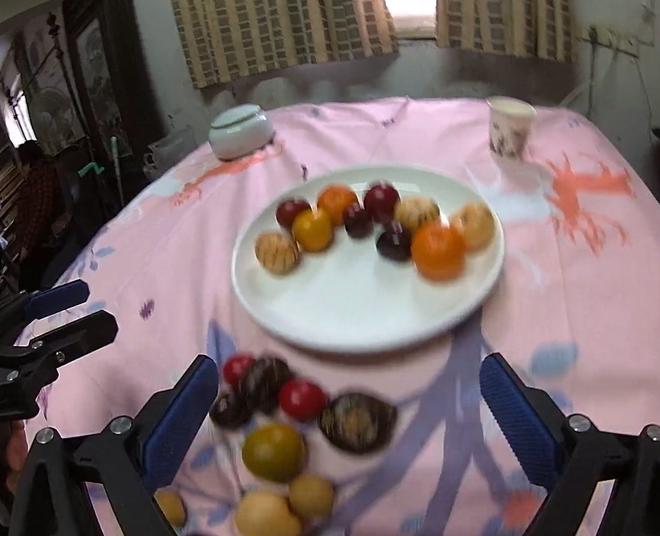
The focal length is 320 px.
Prompt: Determine the distance from pixel (293, 227) to pixel (144, 364). Answer in centimeters. Number only.
Response: 20.5

Prompt: Along the viewing direction, how far away is pixel (500, 18)? Answer in centimeters. Number only.
Response: 59.4

Prompt: Tell me if pixel (144, 364) is beyond 60 cm from the camera.
Response: No

